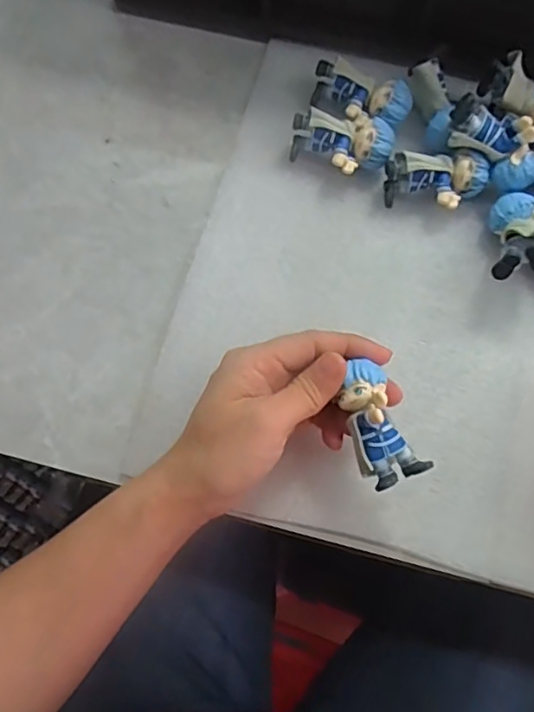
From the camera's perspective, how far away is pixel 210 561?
484mm

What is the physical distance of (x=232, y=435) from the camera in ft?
0.839

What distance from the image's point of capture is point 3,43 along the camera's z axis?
40.9 centimetres

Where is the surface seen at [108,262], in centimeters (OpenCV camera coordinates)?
(-9.9, -5.9, 35.6)

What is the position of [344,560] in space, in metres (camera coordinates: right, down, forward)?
(0.098, 0.260, 0.718)

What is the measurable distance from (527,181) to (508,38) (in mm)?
100

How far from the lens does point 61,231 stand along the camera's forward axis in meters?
0.362

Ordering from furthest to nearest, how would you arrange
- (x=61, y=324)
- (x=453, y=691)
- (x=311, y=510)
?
(x=453, y=691)
(x=61, y=324)
(x=311, y=510)

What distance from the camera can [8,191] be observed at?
37.1cm

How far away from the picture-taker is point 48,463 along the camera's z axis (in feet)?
1.039

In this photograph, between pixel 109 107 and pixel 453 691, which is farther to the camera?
pixel 453 691

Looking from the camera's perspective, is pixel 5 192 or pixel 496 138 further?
pixel 5 192

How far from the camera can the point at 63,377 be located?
13.03 inches

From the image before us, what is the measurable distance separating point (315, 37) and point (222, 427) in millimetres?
288

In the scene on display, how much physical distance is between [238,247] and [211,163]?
66 millimetres

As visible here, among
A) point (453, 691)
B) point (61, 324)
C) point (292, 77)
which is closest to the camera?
point (61, 324)

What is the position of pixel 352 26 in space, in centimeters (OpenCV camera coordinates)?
(5.7, -21.8, 37.8)

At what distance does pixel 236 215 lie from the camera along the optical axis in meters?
0.356

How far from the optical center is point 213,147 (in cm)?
37.6

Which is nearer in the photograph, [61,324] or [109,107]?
[61,324]

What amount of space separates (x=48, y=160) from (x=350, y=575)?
583mm

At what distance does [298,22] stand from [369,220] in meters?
0.146
